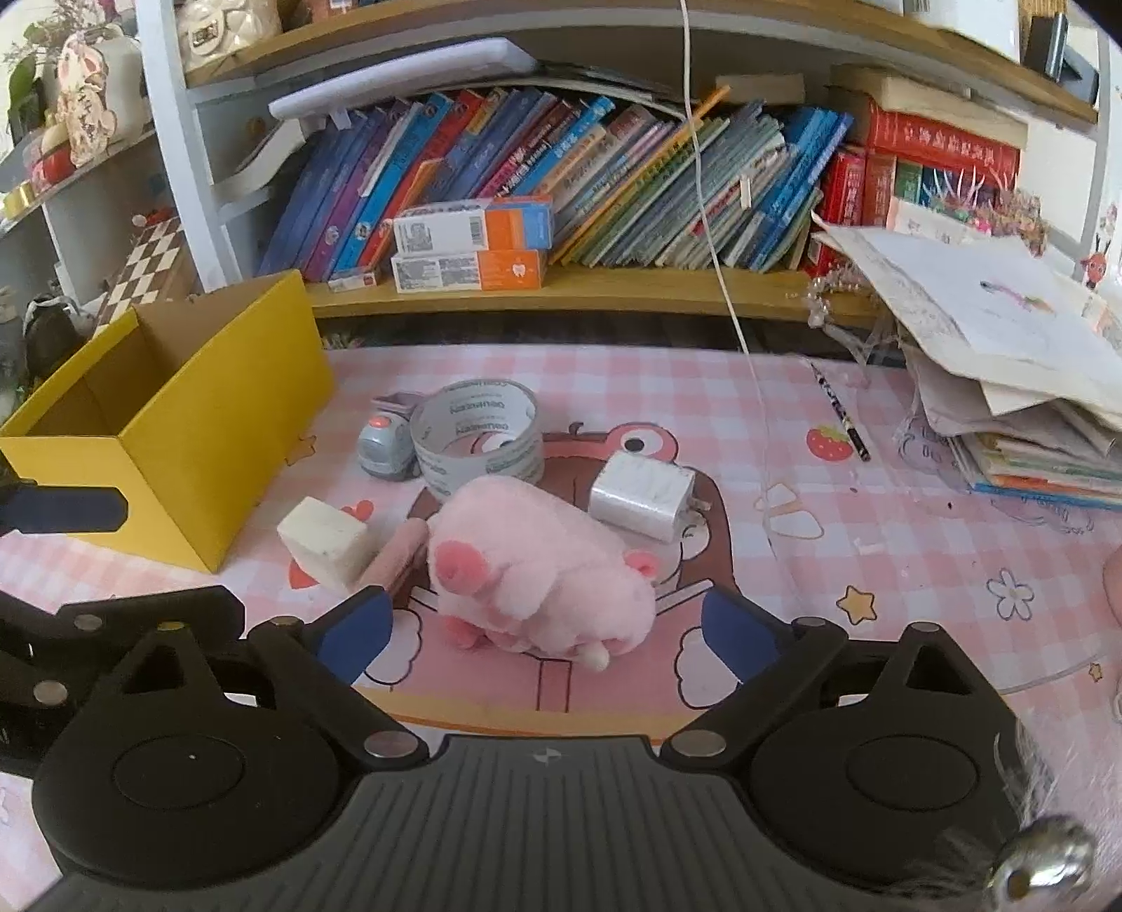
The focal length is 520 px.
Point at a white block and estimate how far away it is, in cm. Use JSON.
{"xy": [327, 541], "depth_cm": 25.8}
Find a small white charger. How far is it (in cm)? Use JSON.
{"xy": [642, 495], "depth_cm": 28.6}
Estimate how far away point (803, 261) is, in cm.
47.8
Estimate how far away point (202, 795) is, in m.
0.039
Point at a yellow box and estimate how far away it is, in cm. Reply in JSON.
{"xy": [204, 414], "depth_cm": 28.0}
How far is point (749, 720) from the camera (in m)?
0.060
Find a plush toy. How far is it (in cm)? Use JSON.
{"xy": [541, 569], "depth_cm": 20.9}
